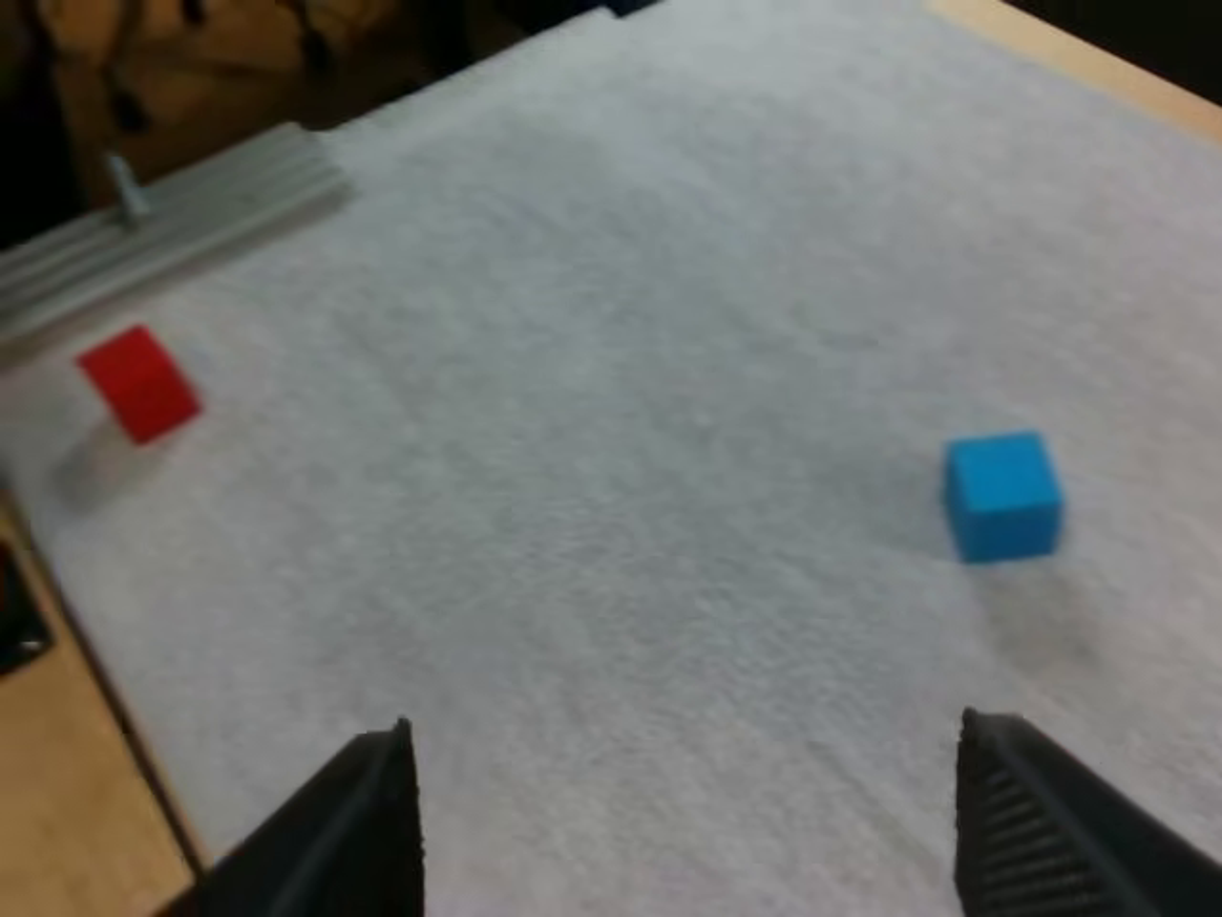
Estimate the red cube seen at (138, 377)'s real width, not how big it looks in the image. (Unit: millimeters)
Approx. 37 mm
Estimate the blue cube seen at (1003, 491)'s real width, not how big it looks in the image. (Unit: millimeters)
Approx. 49 mm
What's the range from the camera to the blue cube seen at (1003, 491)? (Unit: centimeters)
Approx. 49.2 cm
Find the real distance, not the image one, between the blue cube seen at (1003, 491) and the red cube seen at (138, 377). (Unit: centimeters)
Approx. 42.2 cm
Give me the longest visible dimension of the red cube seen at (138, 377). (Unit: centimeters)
Approx. 5.3 cm
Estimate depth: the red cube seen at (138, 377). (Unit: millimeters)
Approx. 593 mm
